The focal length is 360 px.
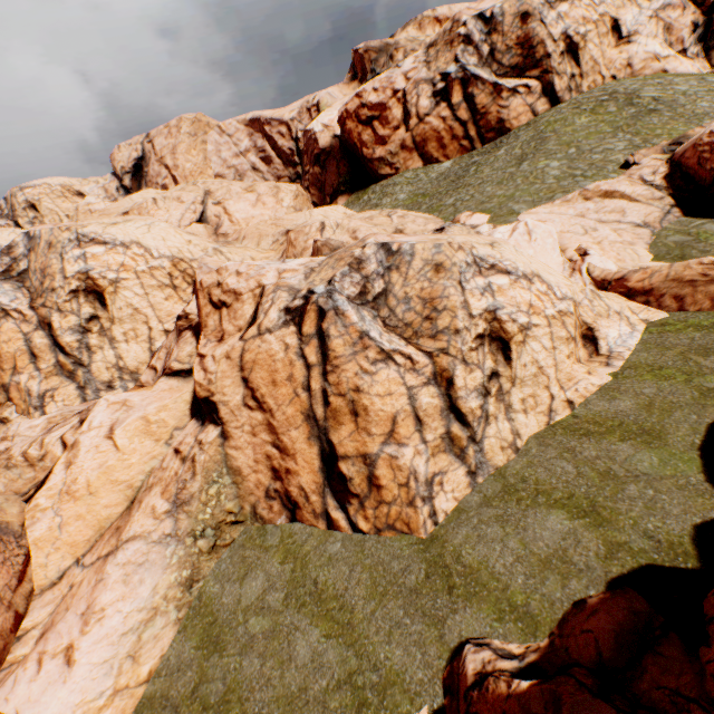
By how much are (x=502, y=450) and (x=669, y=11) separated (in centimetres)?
6555

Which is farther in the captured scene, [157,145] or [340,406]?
[157,145]

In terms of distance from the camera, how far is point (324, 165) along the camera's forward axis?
179 ft

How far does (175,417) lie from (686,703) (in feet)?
55.6

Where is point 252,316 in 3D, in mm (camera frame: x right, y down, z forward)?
(-4077, -1592, 13953)

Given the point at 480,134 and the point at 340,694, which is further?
the point at 480,134

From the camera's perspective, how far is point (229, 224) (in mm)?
42125

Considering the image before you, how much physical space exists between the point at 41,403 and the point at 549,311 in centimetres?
2951

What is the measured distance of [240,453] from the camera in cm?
1322

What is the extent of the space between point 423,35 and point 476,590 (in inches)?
3047

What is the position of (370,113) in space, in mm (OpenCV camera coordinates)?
(1823, -31857, 46656)

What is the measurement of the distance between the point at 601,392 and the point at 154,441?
1734 cm

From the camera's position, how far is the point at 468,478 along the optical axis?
36.1ft

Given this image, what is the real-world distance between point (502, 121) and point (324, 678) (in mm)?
51554

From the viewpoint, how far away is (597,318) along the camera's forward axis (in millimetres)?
13617

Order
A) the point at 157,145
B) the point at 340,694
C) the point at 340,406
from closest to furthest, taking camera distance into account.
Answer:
the point at 340,694 < the point at 340,406 < the point at 157,145

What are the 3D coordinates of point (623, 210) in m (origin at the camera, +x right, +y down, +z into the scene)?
(15.84, -8.73, 21.25)

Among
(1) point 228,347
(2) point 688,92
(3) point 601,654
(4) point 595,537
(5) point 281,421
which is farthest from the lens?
(2) point 688,92

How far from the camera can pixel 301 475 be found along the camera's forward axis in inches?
483

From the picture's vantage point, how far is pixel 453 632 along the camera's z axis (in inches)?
314

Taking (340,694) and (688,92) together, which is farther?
(688,92)

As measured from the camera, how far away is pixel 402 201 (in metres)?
41.3

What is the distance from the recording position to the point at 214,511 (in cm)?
1288
